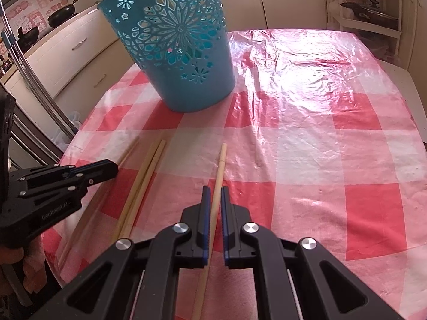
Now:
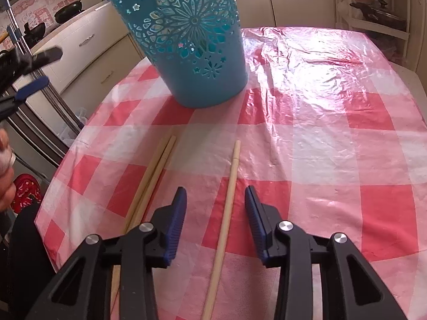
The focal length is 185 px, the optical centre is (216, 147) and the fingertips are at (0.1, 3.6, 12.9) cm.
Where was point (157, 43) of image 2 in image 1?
[145, 51]
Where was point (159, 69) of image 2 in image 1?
[148, 75]
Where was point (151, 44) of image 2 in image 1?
[140, 51]
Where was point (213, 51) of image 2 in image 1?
[200, 57]
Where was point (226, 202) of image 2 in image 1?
[213, 204]
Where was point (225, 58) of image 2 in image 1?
[211, 63]
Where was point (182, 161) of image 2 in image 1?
[172, 164]
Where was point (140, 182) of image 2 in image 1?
[132, 185]
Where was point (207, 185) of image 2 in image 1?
[195, 187]
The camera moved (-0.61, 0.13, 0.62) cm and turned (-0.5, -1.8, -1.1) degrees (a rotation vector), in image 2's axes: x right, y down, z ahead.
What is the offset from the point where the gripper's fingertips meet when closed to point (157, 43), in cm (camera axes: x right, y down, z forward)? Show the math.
Same point in image 1: (145, 51)
Lens distortion: too large to triangulate
Estimated depth: about 14.0 cm
Right of the camera: about -5.2 cm
Down from the camera: about -9.2 cm
From the fingertips = (right, down, depth) - fingertips = (-5.2, -9.2, 14.0) - (0.1, 3.6, 12.9) = (-5.3, -12.8, 1.1) cm
Between the fingers? no
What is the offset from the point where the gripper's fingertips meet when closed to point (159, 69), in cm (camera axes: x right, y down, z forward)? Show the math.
Same point in image 1: (148, 75)
Lens distortion: too large to triangulate
Estimated depth: about 17.6 cm
Right of the camera: about -5.9 cm
Down from the camera: about -8.2 cm
From the fingertips = (right, down, depth) - fingertips = (-5.9, -8.2, 17.6) - (0.1, 3.6, 12.9) = (-6.0, -11.8, 4.7) cm
Between the fingers? no
